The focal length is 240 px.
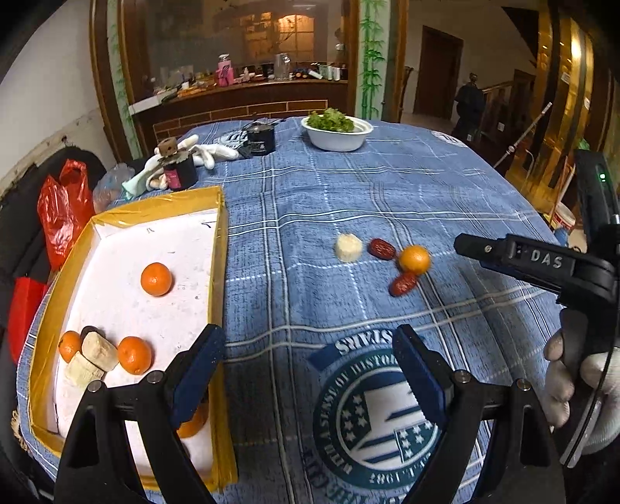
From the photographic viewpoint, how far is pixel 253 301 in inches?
8.61

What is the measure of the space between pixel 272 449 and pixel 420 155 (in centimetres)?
57.2

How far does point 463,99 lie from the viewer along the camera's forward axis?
2012 millimetres

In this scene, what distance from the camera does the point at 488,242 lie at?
0.140 metres

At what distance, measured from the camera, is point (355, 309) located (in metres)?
0.211

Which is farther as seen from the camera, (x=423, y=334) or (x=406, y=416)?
(x=423, y=334)

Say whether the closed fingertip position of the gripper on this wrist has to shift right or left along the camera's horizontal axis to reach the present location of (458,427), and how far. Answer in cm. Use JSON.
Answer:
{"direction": "right", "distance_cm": 4.3}

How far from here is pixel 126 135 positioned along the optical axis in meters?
1.088

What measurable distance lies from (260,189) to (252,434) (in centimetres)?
31.3

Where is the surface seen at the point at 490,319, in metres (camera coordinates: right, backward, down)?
(0.194, -0.195, 0.062)

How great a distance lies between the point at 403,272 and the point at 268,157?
325 millimetres

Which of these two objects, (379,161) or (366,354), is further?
(379,161)

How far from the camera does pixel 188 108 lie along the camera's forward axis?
0.927 metres

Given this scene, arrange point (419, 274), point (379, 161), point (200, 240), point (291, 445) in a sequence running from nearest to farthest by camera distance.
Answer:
point (291, 445) < point (419, 274) < point (200, 240) < point (379, 161)

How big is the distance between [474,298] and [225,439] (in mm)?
267

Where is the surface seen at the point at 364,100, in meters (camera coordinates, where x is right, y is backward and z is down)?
(0.320, -1.125, -0.923)

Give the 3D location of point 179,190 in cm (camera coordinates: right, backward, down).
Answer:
(-22.5, -35.7, -12.2)

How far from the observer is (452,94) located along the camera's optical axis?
3.227m

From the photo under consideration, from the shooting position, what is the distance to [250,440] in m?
0.131

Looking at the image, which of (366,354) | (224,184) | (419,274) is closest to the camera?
(366,354)

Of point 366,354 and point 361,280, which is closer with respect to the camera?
point 366,354

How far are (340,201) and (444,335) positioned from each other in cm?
21.9

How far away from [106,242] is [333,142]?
440 mm

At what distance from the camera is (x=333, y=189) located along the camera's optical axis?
341 mm

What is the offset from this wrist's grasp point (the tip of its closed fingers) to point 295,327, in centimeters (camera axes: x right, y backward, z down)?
(-1.1, -6.5, 2.1)

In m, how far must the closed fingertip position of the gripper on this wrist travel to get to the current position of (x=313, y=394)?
0.070

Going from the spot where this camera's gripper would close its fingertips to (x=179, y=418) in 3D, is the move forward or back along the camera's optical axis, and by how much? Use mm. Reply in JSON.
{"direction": "back", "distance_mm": 71}
